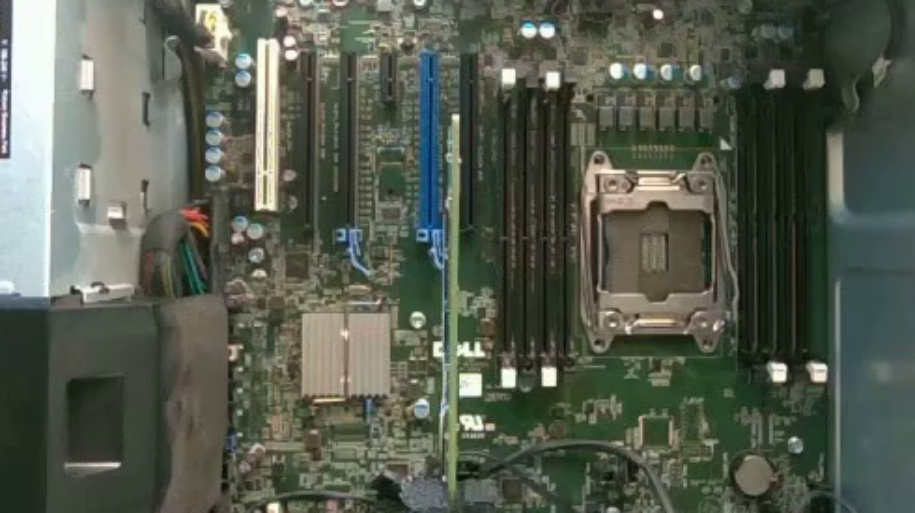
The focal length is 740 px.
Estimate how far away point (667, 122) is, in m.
0.38
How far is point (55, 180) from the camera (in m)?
0.24
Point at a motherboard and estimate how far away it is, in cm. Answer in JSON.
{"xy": [635, 114], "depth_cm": 38.1}
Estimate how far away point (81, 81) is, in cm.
25.4
